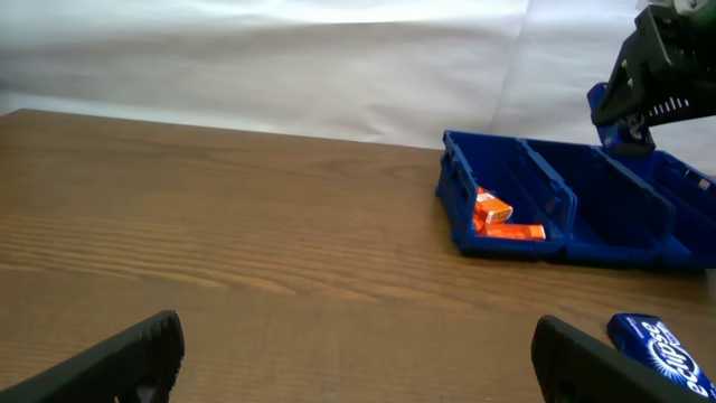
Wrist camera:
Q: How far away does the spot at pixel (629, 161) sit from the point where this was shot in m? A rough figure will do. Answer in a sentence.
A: The photo places the spot at pixel (629, 161) at a depth of 0.48 meters.
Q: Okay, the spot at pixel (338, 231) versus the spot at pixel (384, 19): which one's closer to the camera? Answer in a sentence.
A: When the spot at pixel (338, 231) and the spot at pixel (384, 19) are compared by distance to the camera, the closer is the spot at pixel (338, 231).
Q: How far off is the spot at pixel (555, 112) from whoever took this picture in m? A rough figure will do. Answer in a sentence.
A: The range from the camera to the spot at pixel (555, 112) is 0.57 meters.
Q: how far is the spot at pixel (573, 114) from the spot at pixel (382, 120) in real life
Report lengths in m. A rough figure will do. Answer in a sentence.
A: The vector from the spot at pixel (382, 120) to the spot at pixel (573, 114) has a length of 0.30 meters.
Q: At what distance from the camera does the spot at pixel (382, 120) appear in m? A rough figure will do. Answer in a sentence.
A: The spot at pixel (382, 120) is at a depth of 0.59 meters.
